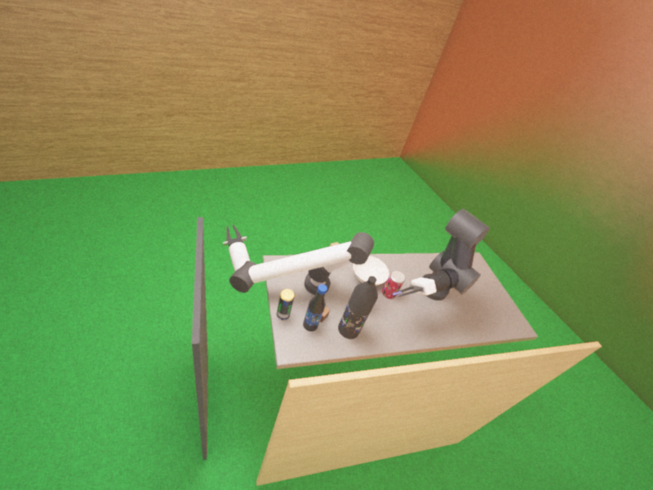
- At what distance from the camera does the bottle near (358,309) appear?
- Approx. 1.21 m
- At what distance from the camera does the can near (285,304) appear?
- Approx. 1.26 m
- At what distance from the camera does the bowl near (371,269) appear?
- Approx. 1.62 m
